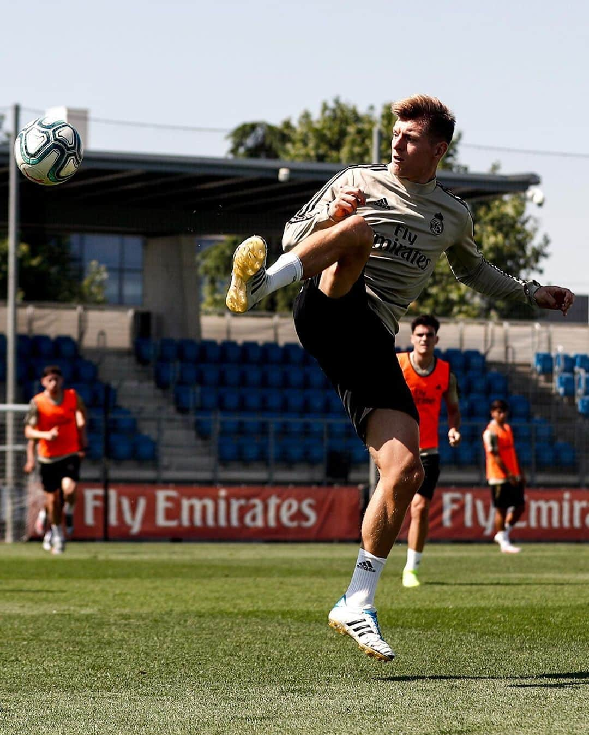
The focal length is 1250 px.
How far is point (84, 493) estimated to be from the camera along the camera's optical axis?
67.7 feet

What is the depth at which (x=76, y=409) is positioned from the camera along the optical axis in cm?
1553

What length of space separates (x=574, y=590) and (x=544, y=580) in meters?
1.54

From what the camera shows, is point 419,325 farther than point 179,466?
No

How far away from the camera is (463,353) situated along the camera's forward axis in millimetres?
27297

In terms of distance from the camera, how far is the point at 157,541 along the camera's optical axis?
21.6 metres

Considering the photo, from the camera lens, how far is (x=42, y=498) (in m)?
20.6

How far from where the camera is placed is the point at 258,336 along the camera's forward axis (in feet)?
94.9

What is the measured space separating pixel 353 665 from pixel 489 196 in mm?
22465

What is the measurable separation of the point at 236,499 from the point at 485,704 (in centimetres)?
1714

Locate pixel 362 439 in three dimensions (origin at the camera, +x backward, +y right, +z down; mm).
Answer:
(-5801, 316, 336)

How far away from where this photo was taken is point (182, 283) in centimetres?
2903

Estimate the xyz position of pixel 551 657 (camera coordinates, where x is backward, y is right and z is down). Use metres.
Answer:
(-5.74, 1.18, 1.33)

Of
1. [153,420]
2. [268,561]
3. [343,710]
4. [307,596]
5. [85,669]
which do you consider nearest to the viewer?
[343,710]

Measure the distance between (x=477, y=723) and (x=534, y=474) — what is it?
63.5ft

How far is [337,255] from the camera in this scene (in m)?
5.07

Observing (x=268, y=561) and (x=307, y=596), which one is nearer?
(x=307, y=596)

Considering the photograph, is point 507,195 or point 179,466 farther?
point 507,195

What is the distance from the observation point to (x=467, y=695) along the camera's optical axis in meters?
4.63

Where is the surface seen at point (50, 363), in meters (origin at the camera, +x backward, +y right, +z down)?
(-25.98, -5.07, -0.07)

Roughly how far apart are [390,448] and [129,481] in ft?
56.5

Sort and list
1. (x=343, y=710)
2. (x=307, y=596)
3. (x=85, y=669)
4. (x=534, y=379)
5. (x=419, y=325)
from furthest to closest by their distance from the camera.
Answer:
(x=534, y=379) → (x=419, y=325) → (x=307, y=596) → (x=85, y=669) → (x=343, y=710)

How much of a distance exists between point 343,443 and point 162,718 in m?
18.9
